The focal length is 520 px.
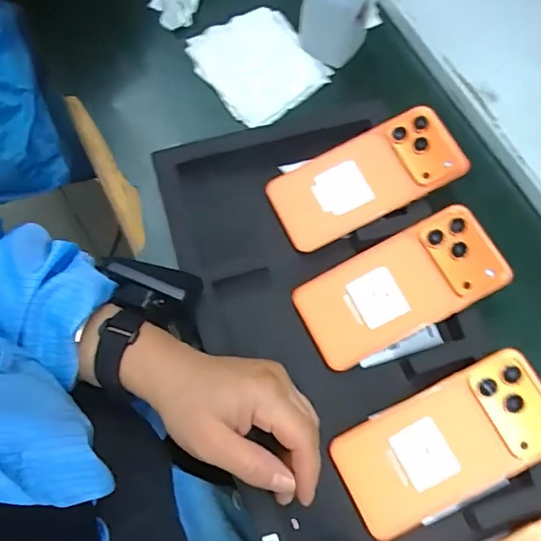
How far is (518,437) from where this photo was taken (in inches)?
14.94

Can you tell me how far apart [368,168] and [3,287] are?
303 millimetres

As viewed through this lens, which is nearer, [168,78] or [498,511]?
[498,511]

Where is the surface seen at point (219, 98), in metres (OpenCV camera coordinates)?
(-0.051, -0.171, 0.519)

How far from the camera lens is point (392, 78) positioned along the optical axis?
1.661ft

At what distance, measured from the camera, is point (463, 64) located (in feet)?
1.732

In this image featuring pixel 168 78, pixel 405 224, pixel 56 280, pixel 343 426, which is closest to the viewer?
pixel 56 280

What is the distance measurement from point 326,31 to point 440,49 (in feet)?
0.402

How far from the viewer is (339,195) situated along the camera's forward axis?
1.495 ft

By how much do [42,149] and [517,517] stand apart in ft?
2.229

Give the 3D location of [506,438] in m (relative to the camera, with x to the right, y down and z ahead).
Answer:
(0.172, 0.122, 0.381)

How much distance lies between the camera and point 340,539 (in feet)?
1.250

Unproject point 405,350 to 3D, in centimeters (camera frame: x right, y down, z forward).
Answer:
(11.1, 6.6, 43.1)

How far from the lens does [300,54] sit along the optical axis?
52.6 cm

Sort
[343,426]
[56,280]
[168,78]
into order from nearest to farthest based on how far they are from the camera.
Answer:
[56,280]
[343,426]
[168,78]

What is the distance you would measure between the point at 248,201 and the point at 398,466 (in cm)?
24.9

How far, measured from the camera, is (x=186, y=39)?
0.543 m

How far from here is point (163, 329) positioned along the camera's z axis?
0.387 metres

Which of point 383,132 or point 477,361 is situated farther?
point 383,132

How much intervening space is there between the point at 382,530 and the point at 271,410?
0.456 feet

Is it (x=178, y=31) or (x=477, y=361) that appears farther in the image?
(x=178, y=31)

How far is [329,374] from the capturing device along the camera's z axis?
1.379ft

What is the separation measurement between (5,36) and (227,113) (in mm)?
332
